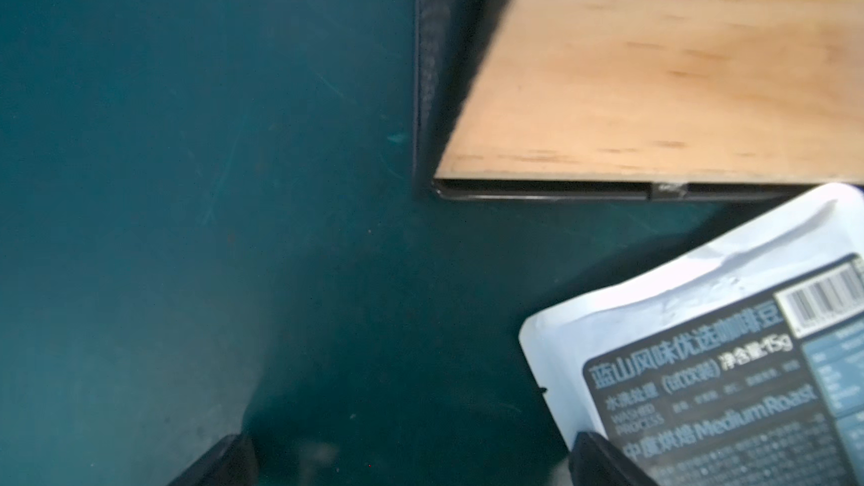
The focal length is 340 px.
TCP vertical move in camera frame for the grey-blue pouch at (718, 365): up
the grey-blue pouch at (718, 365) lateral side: right
